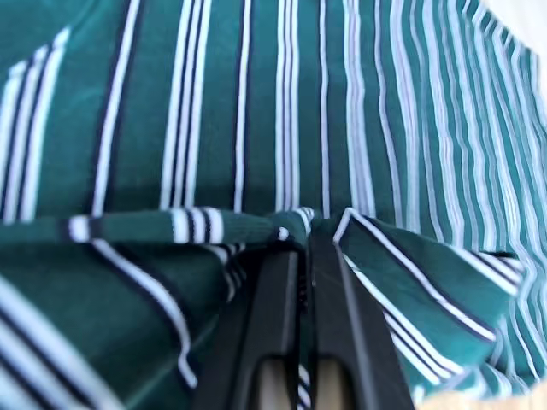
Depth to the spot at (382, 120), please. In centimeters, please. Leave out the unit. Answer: 16.4
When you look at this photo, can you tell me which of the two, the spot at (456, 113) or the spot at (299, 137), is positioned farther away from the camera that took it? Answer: spot at (456, 113)
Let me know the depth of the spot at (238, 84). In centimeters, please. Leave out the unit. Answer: 11.9
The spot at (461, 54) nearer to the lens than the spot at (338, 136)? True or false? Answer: False.
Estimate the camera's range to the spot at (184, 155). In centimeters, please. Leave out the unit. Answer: 10.4
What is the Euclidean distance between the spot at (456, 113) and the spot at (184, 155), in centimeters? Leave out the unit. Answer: 20.3
